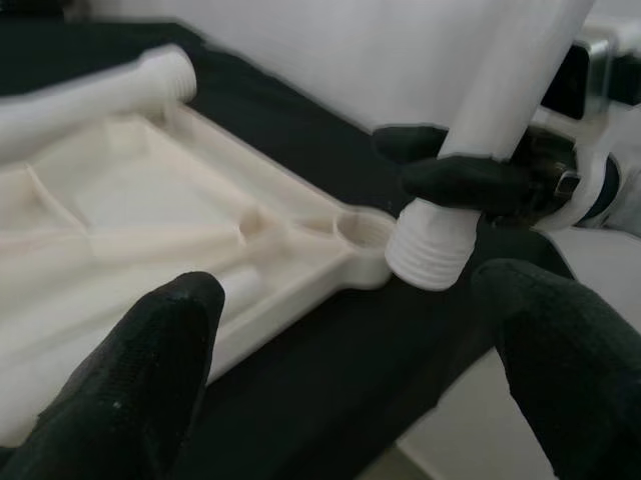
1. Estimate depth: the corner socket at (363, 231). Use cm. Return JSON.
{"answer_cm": 31.5}
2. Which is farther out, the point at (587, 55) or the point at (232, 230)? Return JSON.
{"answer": "point at (232, 230)"}
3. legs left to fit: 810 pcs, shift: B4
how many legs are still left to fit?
810 pcs
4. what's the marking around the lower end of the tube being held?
screw thread ridges
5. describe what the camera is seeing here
A black gripper on the right holds a white threaded tube near the corner of an upturned white plastic piece on a black surface, with two dark fingertips in the foreground.
